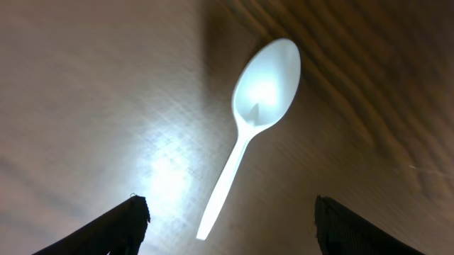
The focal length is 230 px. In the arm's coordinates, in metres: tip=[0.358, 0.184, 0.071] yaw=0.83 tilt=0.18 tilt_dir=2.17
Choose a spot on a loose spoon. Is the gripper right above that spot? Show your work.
Loose spoon: at (259, 99)
Going straight down, the gripper lands at: (223, 143)
Gap right in the image ≈ 0.023 m
Gap up in the image ≈ 0.034 m
Image right, in the arm's axes = (cos(yaw), sin(yaw)) = (cos(0.83), sin(0.83)) = (0.675, 0.738)
Image up, in the arm's axes = (-sin(yaw), cos(yaw)) = (-0.738, 0.675)
Move = gap right × image right + gap up × image up = 0.023 × (0.675, 0.738) + 0.034 × (-0.738, 0.675) = (-0.010, 0.040) m
Goal = tip + move = (0.358, 0.184) + (-0.010, 0.040) = (0.348, 0.224) m
Distance to move = √((-0.010)² + 0.040²) = 0.041 m
Lined up (within 0.02 m)? 0.041 ≥ 0.02, so no
